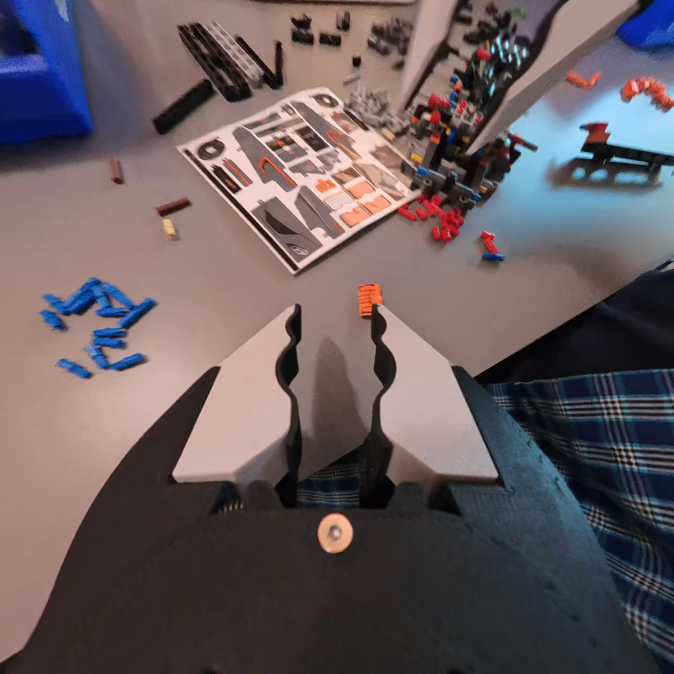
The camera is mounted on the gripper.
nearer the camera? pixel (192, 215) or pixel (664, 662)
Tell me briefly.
Pixel (192, 215) and pixel (664, 662) differ in depth, and the closer of them is pixel (664, 662).

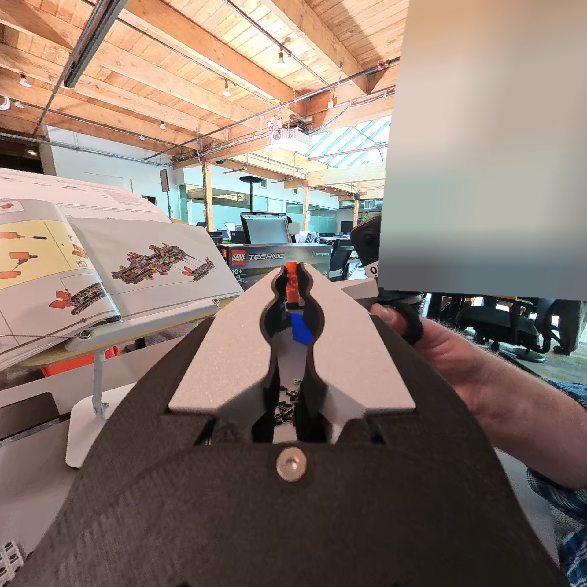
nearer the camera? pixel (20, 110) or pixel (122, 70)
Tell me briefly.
Pixel (20, 110) and pixel (122, 70) differ in depth, and the closer of them is pixel (122, 70).

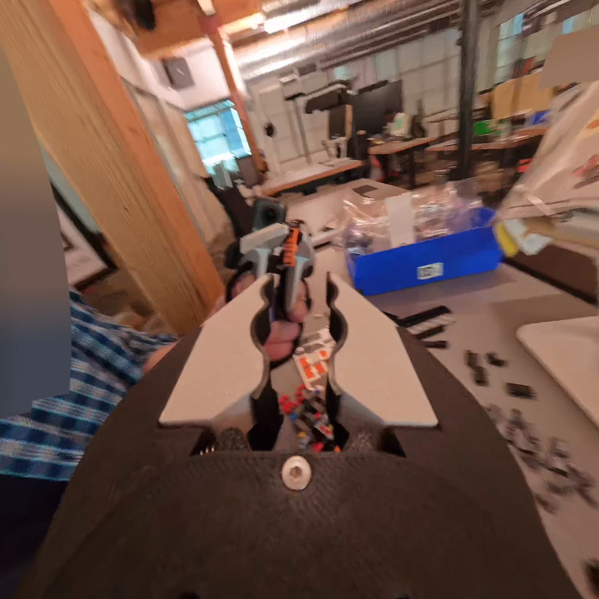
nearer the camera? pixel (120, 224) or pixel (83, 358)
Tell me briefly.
Pixel (120, 224) and pixel (83, 358) differ in depth, and the closer of them is pixel (83, 358).

